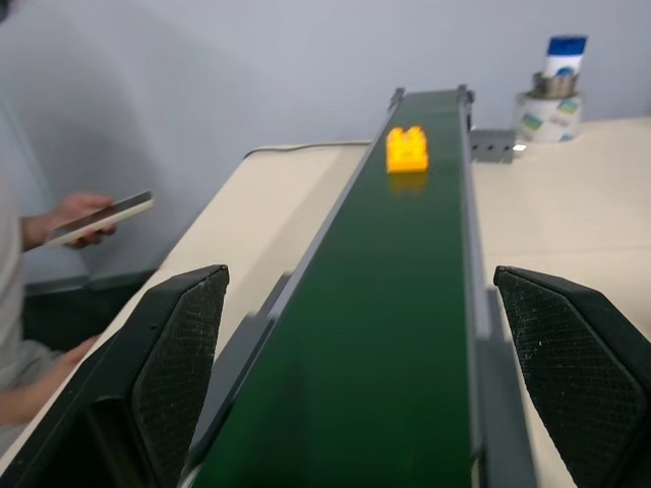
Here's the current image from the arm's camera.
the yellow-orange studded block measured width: 1.3 in
